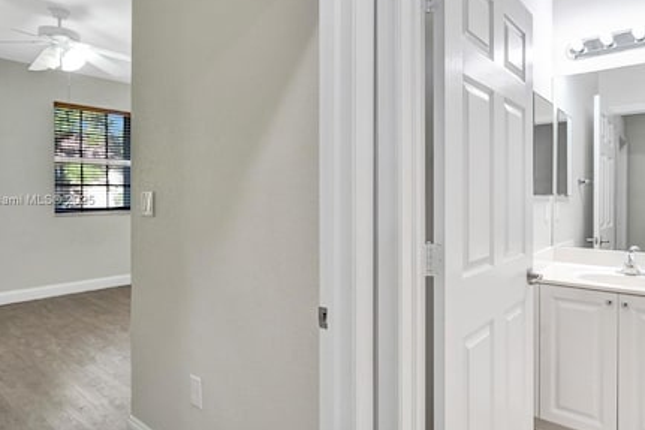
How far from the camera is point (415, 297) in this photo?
1125 millimetres

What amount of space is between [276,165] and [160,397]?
1.27 m

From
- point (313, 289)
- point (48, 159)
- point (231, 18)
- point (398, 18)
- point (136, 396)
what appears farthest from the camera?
point (48, 159)

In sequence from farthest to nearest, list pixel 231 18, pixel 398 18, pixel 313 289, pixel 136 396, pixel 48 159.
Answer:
pixel 48 159 > pixel 136 396 > pixel 231 18 > pixel 313 289 > pixel 398 18

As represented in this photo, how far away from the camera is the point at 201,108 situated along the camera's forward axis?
5.71 feet

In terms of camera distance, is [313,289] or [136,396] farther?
[136,396]

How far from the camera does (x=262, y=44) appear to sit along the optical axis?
1.43 metres

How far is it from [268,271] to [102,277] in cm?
506

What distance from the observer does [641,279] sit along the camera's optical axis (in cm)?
207

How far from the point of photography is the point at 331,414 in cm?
117

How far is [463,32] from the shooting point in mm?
1195

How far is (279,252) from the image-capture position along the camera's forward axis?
1.39 meters

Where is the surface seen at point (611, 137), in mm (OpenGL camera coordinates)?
(1710, 461, -2381)

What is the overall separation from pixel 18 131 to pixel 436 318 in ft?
17.7

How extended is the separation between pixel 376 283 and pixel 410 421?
1.19 ft

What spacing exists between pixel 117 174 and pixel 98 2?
2776 millimetres

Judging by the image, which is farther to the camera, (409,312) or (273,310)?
(273,310)

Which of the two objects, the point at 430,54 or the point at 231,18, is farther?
the point at 231,18

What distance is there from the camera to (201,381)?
5.85ft

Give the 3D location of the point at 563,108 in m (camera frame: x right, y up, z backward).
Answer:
(1.48, 0.65, -2.50)

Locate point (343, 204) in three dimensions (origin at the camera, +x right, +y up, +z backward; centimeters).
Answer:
(6, 3, -111)

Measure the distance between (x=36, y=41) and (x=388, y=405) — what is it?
449cm

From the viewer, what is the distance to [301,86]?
1283 mm
